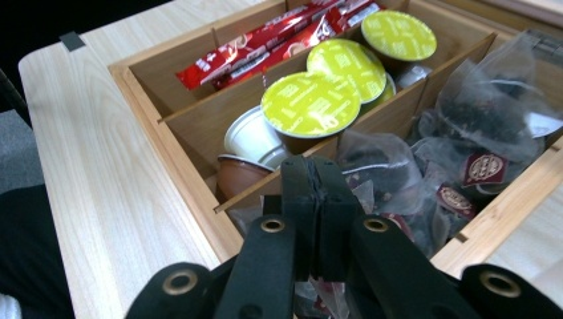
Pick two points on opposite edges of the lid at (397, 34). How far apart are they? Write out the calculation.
Physical span ≈ 5.2 cm
Edges: (366, 18), (433, 52)
Span in pixels = √((433 − 366)² + (52 − 18)²) = 75 px
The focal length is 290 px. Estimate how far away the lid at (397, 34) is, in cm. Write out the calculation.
Distance from the camera = focal length × physical span / span in pixels = 290 × 5.2 / 75 = 20.1 cm
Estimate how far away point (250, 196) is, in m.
0.13
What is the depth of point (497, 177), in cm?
14.0
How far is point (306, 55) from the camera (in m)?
0.19
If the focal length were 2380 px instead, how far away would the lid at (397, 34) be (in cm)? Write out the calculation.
Distance from the camera = focal length × physical span / span in pixels = 2380 × 5.2 / 75 = 165.0 cm
